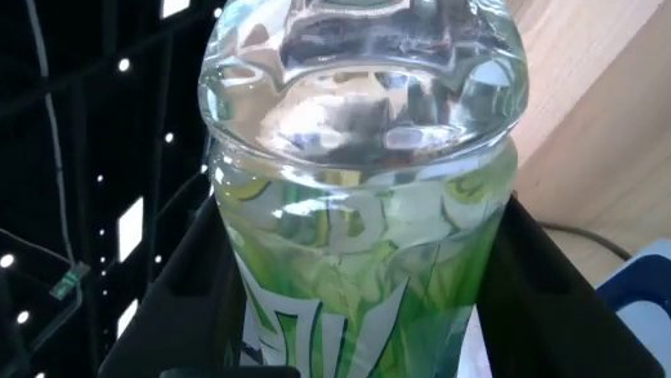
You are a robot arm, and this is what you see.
What's the range from the camera to the spot at <626, 0>? 33.9 centimetres
From this vantage point, how far off is the spot at <621, 200>? 28.3 centimetres
Check: the spot at <542, 128> nearer than 90 centimetres to camera? Reply YES or NO. YES
Distance between the spot at <648, 141> and the spot at <621, 200> please 4.3 centimetres
